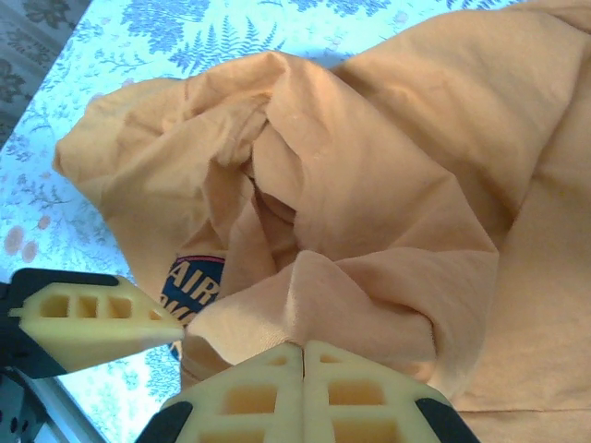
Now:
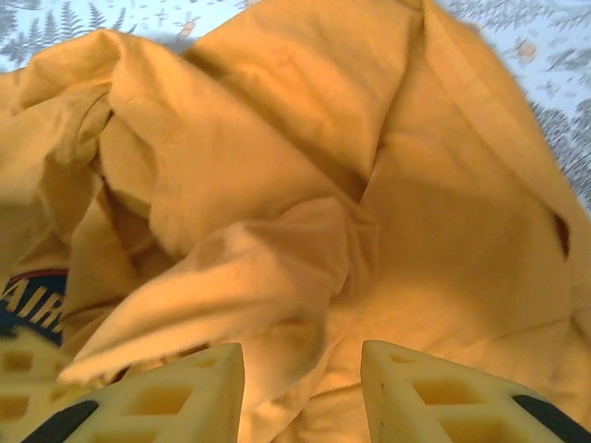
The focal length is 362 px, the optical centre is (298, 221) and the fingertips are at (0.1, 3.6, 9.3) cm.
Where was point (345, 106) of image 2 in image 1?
[500, 135]
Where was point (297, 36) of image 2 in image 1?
[455, 62]
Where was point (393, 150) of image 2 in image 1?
[549, 183]
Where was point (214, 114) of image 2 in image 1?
[364, 133]
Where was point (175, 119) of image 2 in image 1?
[326, 135]
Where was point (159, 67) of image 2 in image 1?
[317, 87]
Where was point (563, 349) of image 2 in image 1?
out of view
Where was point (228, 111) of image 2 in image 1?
[380, 132]
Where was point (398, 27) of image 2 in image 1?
[568, 54]
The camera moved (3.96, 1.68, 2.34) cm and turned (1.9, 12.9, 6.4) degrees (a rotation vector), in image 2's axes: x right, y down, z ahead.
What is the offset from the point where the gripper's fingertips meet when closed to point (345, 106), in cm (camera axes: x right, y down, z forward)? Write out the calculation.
In image 1: (500, 135)
Lens distortion: small
With the camera's turn undone = (500, 135) rotated by (-1.9, -12.9, -6.4) degrees = (394, 139)
Parallax in x = 394 − 345 = 49 px
Pixels from centre = 394 − 298 = 96 px
Depth = (focal length × move right − pixels from centre × move ahead) ÷ parallax = (362 × 3.96 − 96 × 2.34) ÷ 49 = (1433.52 − 224.64) ÷ 49 = 1208.88 ÷ 49 = 24.7 cm
Right of the camera = (x − centre x) × depth ÷ focal length = (345 − 298) × 24.7 ÷ 362 = 3.2 cm
Down from the camera = (y − centre y) × depth ÷ focal length = (106 − 221) × 24.7 ÷ 362 = -7.8 cm
From the fingertips = (right, down, depth) − fingertips = (3.2, -7.8, 24.7) − (0.1, 3.6, 9.3) = (3.1, -11.4, 15.4) cm
If I closed now, would that point be between the fingertips? no
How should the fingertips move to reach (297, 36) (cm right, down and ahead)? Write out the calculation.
In image 1: (455, 62)
Lens distortion: small
With the camera's turn undone = (455, 62) rotated by (-1.9, -12.9, -6.4) degrees = (348, 75)
Parallax in x = 348 − 297 = 51 px
Pixels from centre = 348 − 298 = 50 px
Depth = (focal length × move right − pixels from centre × move ahead) ÷ parallax = (362 × 3.96 − 50 × 2.34) ÷ 51 = (1433.52 − 117) ÷ 51 = 1316.52 ÷ 51 = 25.8 cm
Right of the camera ≈ 0.0 cm
Down from the camera ≈ -13.4 cm
From the fingertips = (right, down, depth) − fingertips = (0.0, -13.4, 25.8) − (0.1, 3.6, 9.3) = (-0.1, -17.0, 16.5) cm
If I closed now, would that point be between the fingertips? no
